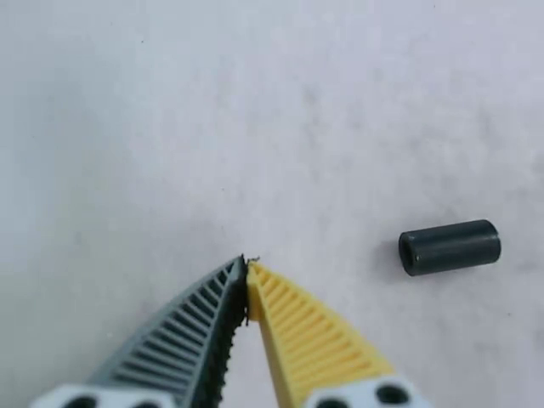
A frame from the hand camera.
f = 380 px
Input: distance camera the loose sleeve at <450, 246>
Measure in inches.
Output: The loose sleeve at <450, 246> sits about 6.1 inches away.
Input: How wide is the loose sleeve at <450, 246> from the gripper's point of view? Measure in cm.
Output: About 1.8 centimetres.
